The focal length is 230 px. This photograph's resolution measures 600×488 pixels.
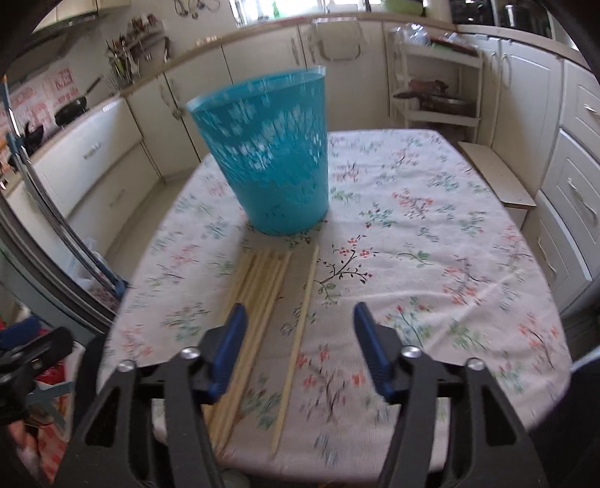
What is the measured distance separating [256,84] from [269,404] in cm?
31.7

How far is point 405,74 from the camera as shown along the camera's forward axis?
0.598 meters

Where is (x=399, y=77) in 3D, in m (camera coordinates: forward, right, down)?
(0.660, 0.395, -0.695)

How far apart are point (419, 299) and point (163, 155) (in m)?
1.586

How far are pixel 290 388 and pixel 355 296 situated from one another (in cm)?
9.3

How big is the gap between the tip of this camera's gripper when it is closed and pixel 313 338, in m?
0.056

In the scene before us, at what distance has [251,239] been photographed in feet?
0.860

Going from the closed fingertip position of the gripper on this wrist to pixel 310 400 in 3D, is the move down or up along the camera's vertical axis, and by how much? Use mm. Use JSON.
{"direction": "down", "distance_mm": 70}

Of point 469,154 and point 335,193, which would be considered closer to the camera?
point 335,193

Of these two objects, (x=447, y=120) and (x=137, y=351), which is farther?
(x=447, y=120)

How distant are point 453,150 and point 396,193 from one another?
0.615 feet

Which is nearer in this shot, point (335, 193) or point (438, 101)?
point (335, 193)

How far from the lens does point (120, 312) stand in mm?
217

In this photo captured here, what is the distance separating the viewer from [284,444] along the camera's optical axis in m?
0.119

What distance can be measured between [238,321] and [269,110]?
0.466ft

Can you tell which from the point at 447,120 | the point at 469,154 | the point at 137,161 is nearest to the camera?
the point at 469,154

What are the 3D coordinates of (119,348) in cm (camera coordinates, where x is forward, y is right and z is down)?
(18.3, -20.6, 11.0)

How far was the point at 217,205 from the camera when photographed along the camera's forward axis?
319mm

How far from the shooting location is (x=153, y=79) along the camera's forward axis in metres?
0.800

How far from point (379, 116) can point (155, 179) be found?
1.451 metres

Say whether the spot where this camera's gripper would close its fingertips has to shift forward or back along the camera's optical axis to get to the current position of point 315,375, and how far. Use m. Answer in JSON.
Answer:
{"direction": "forward", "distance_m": 0.023}

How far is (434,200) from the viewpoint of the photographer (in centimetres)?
24.8

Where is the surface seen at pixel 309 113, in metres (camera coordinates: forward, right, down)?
(0.163, 0.007, -0.111)

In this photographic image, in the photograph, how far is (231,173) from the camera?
0.645 feet

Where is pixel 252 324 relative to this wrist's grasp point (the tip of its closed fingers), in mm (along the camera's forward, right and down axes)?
(60, -43, 27)

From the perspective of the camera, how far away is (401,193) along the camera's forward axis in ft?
0.874

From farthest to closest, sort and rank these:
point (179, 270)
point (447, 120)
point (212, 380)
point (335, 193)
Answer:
point (447, 120)
point (335, 193)
point (179, 270)
point (212, 380)
